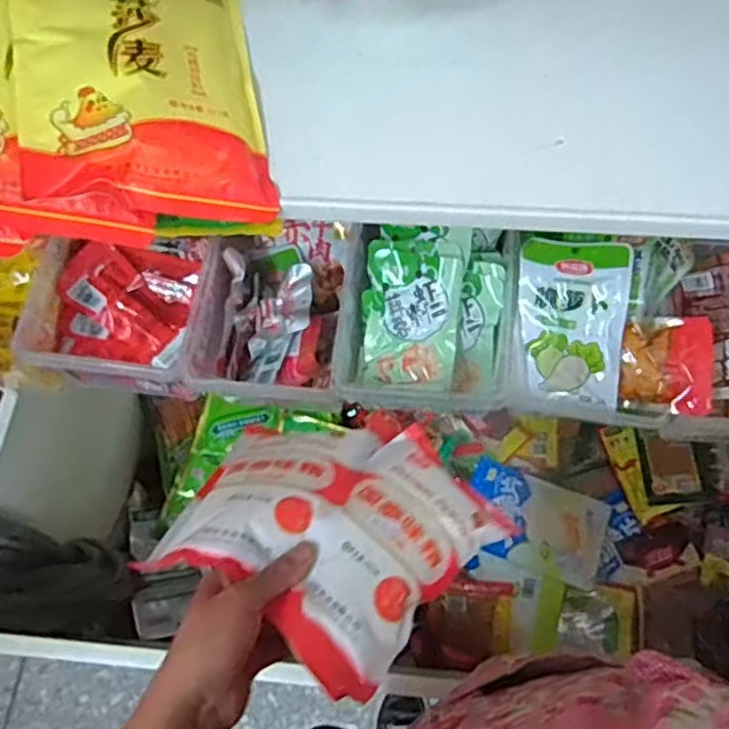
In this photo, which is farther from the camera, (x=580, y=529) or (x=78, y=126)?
(x=580, y=529)

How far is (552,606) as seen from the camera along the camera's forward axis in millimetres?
1151

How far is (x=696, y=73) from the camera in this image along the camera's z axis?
45.3cm

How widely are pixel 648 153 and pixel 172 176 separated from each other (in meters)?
0.305

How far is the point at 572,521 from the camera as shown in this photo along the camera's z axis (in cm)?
118.1

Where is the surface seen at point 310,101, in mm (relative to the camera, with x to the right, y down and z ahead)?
(-36, -181, 473)

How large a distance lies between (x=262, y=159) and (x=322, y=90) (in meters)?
0.074

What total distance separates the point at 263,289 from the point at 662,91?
416 mm

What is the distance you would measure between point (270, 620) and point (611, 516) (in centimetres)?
91.9

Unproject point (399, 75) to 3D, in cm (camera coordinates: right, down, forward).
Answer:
(2.5, -20.6, 48.7)

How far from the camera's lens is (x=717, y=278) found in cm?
67.7

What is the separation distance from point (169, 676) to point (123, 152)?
28.9 cm

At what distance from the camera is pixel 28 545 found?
92.9 cm

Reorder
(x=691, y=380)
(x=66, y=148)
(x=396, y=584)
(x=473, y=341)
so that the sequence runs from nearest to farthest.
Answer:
(x=66, y=148)
(x=396, y=584)
(x=691, y=380)
(x=473, y=341)

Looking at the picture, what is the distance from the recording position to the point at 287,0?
0.496 metres

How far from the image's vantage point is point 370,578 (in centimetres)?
44.3

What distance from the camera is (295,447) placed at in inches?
20.69

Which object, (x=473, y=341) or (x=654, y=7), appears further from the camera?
(x=473, y=341)

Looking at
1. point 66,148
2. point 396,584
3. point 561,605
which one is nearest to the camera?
point 66,148

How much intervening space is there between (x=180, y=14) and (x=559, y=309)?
1.278ft

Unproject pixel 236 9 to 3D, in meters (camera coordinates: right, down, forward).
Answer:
(-0.093, -0.259, 0.501)

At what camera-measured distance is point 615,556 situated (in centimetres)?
117.5

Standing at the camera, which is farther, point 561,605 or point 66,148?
point 561,605
